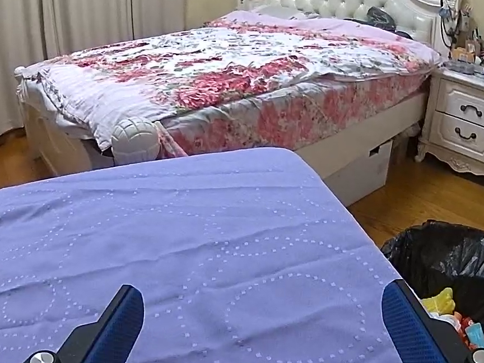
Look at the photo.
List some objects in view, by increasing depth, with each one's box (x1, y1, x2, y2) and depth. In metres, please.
1. yellow plastic wrapper: [421, 287, 456, 315], 0.409 m
2. floral bedspread: [162, 74, 426, 157], 0.949 m
3. floral bedspread: [21, 19, 441, 150], 1.023 m
4. white storage box: [324, 141, 392, 206], 1.473 m

